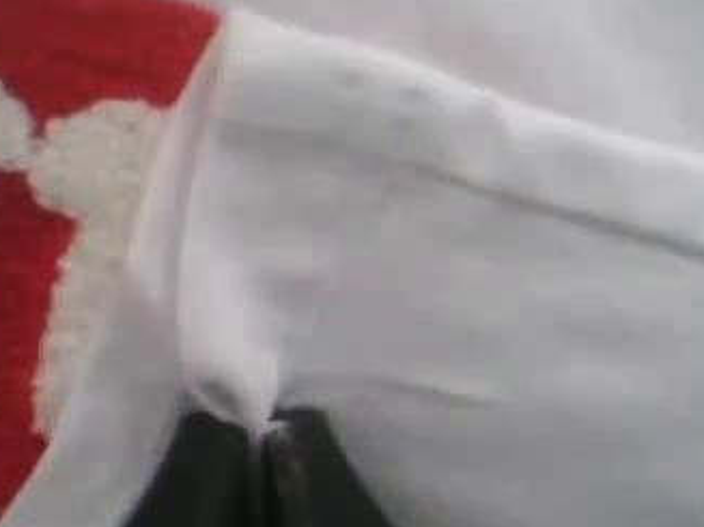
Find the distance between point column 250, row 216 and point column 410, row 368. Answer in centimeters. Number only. 2.4
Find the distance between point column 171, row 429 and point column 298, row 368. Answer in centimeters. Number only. 1.5
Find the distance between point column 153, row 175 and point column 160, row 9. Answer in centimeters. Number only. 1.7
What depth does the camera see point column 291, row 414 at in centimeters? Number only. 11.4
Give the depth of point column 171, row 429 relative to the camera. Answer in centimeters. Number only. 11.6
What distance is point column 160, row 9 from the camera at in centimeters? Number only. 10.6
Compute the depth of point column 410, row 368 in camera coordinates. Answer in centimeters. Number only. 11.7
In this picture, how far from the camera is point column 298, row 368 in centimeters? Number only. 11.6
